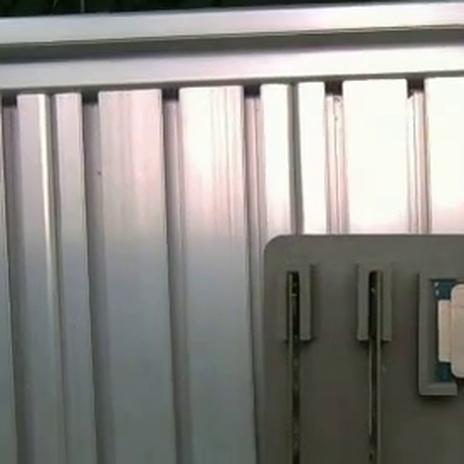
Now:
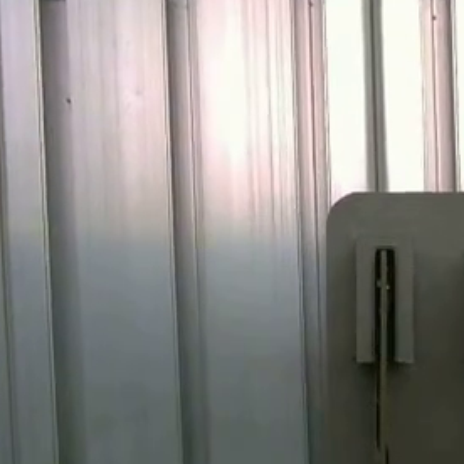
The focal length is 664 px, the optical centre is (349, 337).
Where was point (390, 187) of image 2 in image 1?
[305, 224]
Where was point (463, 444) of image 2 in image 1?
[348, 392]
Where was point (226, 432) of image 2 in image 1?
[200, 386]
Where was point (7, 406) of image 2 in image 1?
[61, 369]
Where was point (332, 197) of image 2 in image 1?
[267, 234]
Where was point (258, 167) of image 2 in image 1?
[220, 216]
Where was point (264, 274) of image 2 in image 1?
[225, 285]
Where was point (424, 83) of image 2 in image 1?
[326, 162]
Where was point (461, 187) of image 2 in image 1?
[349, 229]
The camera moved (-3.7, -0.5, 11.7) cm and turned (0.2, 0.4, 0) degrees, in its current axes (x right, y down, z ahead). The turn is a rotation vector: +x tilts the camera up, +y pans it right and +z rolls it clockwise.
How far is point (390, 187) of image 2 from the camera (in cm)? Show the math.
Same point in image 1: (305, 224)
Lens distortion: small
With the camera's turn undone = (305, 224) rotated by (-0.2, -0.4, 0) degrees = (300, 226)
Shift in x = 300 - 390 = -90 px
Pixels from centre = 300 - 349 = -49 px
Depth = (focal length * move right - pixels from centre * move ahead) / shift = (664 * (-3.7) - (-49) * 11.7) / (-90) = (-2456.8 - (-573.3)) / (-90) = -1883.5 / (-90) = 20.9 cm
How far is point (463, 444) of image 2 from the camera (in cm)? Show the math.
Same point in image 1: (348, 392)
Lens distortion: small
With the camera's turn undone = (348, 392) rotated by (-0.2, -0.4, 0) degrees = (343, 394)
Shift in x = 343 - 463 = -120 px
Pixels from centre = 343 - 349 = -6 px
Depth = (focal length * move right - pixels from centre * move ahead) / shift = (664 * (-3.7) - (-6) * 11.7) / (-120) = (-2456.8 - (-70.2)) / (-120) = -2386.6 / (-120) = 19.9 cm
